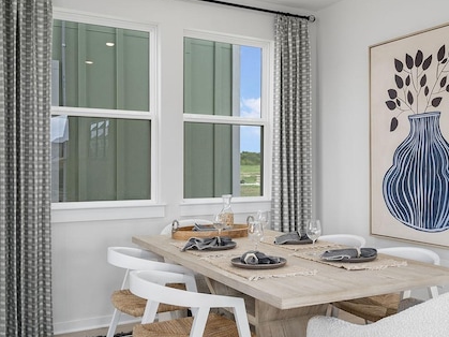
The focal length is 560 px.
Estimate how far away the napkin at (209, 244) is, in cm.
295.1
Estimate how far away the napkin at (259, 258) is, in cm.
245.7
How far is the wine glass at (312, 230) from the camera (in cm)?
298.8
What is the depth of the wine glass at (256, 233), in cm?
271.3
